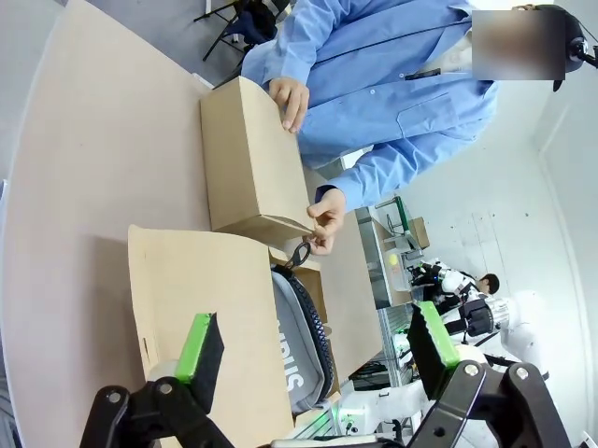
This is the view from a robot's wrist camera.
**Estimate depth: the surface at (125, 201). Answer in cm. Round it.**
That's 35 cm.

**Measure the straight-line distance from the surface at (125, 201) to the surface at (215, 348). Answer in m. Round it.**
~0.29 m

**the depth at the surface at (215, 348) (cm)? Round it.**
13 cm, roughly.

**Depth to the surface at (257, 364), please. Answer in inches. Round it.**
Looks like 14 in.

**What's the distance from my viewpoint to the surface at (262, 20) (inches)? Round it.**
I'd say 74 in.

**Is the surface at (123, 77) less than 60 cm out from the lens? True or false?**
True.

